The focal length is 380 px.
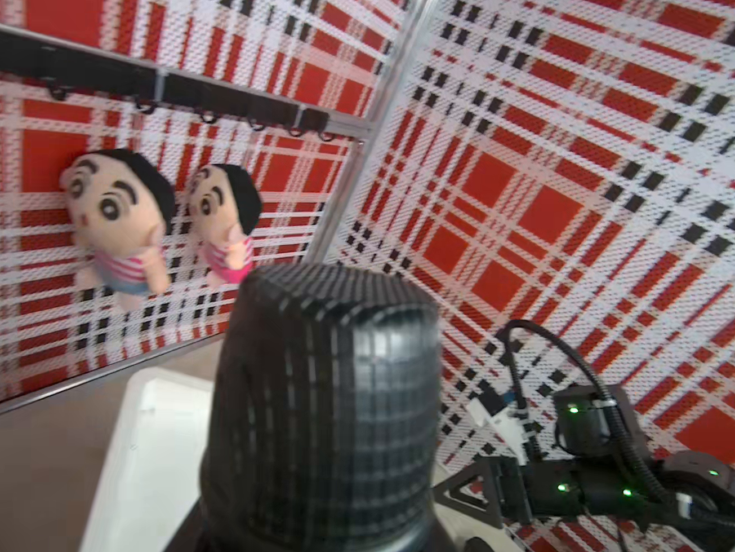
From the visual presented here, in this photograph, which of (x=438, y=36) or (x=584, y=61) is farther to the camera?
(x=438, y=36)

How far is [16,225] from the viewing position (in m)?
0.383

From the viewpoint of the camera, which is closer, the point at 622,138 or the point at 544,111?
the point at 622,138

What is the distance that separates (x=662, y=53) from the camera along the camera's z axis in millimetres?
613

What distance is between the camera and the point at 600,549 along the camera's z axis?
2.447 feet

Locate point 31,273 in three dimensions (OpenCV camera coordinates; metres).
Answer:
(-0.437, -0.004, 0.429)

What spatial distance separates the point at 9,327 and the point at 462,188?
2.516 feet

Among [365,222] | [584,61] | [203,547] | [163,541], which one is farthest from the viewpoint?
[365,222]

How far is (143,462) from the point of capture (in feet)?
0.872

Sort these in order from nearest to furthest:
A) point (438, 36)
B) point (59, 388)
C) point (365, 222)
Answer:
point (59, 388), point (438, 36), point (365, 222)

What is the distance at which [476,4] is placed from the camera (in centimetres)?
71.0

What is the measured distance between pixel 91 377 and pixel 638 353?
35.29 inches

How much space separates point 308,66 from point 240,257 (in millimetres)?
302

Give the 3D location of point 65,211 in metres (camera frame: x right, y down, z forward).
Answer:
(-0.377, -0.077, 0.421)

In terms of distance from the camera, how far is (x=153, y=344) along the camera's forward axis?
685 mm

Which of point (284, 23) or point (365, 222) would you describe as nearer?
point (284, 23)

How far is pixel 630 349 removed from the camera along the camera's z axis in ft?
2.228

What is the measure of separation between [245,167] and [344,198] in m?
0.300

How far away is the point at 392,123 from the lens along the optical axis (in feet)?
2.675

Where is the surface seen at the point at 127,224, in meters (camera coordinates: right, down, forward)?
(-0.255, -0.052, 0.367)

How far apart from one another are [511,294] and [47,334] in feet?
2.566

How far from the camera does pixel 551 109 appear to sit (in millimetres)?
683

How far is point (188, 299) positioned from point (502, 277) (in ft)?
1.978
